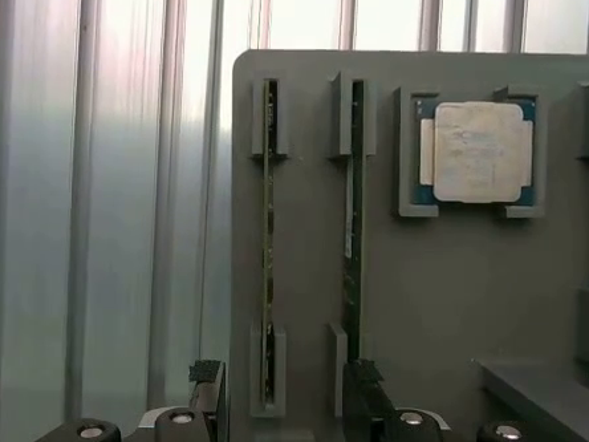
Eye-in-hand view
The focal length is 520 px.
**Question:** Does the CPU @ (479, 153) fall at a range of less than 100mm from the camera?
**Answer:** nope

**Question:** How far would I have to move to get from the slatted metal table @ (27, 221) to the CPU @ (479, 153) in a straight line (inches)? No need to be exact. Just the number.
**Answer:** 8

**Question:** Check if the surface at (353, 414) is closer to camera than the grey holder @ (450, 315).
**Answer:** yep

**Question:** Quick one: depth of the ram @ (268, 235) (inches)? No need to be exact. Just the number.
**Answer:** 9

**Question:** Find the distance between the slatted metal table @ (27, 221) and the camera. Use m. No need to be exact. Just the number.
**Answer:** 0.24

